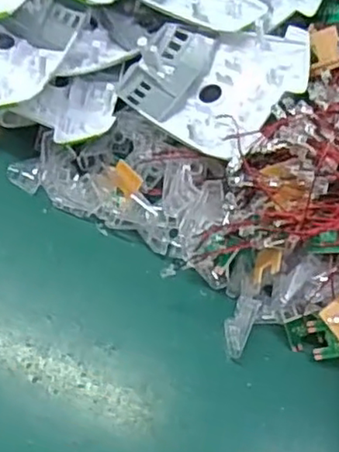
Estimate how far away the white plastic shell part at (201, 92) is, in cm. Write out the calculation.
Endpoints: (116, 90), (306, 90)
True size ≈ 12.5 cm
Size in pixels = 306 - 116 = 190 px
Focal length ≈ 620 px
Depth = focal length × true size / size in pixels = 620 × 12.5 / 190 = 40.8 cm
